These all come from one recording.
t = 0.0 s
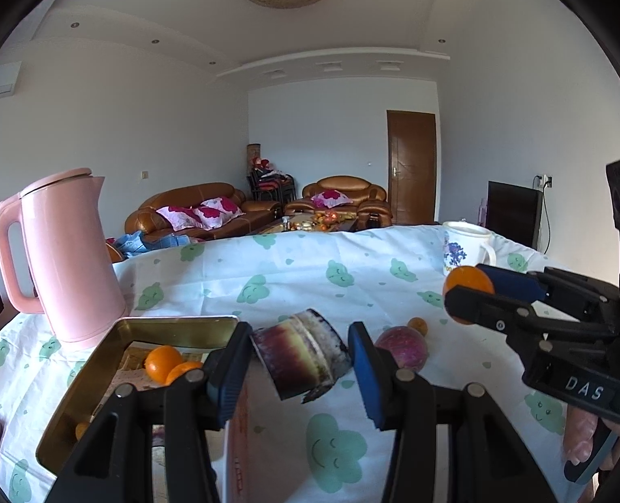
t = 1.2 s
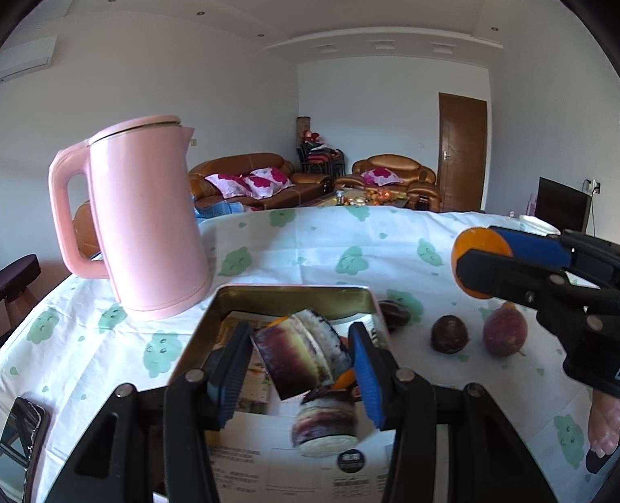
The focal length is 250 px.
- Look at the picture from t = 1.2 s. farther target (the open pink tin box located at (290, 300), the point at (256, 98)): point at (256, 98)
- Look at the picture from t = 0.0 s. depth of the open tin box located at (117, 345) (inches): 7.7
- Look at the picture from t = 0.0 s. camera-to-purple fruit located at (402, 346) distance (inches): 7.4
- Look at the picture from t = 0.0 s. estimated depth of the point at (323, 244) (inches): 17.7
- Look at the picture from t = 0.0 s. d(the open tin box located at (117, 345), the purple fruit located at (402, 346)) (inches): 11.4
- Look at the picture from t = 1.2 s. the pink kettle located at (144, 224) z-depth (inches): 8.6
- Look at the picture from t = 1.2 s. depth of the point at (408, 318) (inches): 8.9
